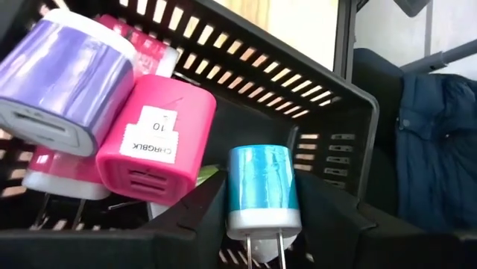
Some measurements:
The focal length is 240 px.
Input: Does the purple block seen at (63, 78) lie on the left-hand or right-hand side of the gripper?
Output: left
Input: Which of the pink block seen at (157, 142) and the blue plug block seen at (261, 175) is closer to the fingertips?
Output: blue plug block
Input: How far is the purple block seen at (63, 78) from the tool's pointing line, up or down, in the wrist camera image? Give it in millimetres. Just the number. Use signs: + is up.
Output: 48
